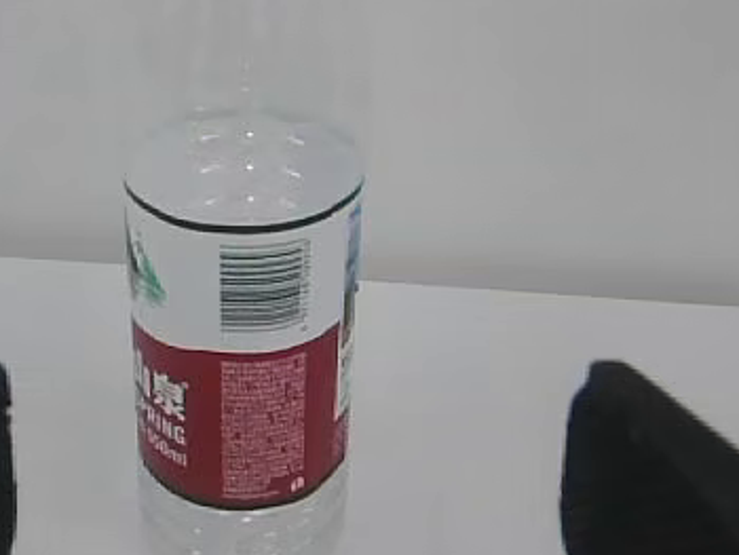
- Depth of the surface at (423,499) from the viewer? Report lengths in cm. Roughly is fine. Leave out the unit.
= 35
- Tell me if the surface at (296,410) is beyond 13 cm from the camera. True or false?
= True.
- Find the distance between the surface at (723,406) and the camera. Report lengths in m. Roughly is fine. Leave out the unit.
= 0.40
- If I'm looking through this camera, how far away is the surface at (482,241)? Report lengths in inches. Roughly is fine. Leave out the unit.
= 19
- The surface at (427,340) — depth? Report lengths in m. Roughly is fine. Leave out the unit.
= 0.42
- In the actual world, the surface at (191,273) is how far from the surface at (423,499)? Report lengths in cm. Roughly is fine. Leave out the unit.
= 14
